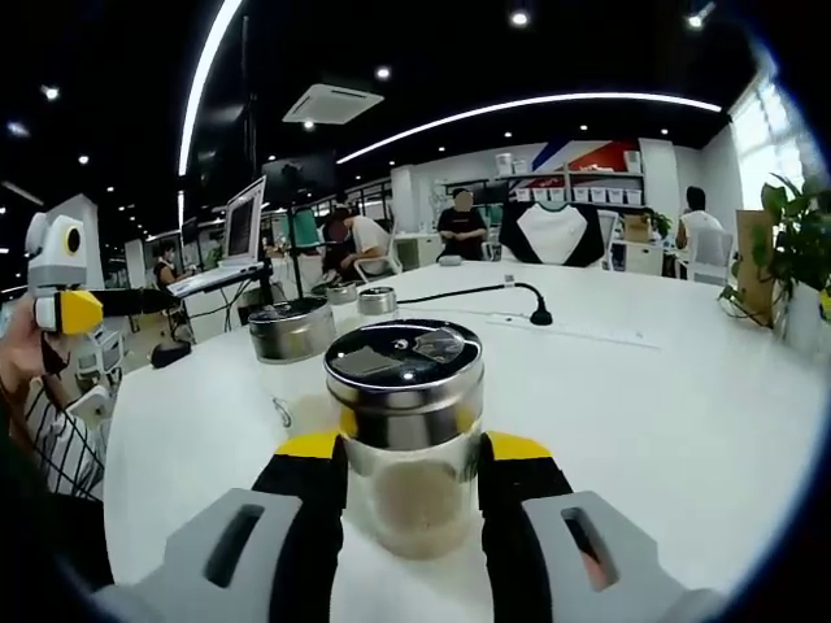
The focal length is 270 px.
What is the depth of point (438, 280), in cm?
76.8
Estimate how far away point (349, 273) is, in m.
2.27
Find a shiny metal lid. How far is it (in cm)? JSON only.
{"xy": [405, 377], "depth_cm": 7.4}
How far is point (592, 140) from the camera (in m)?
3.36
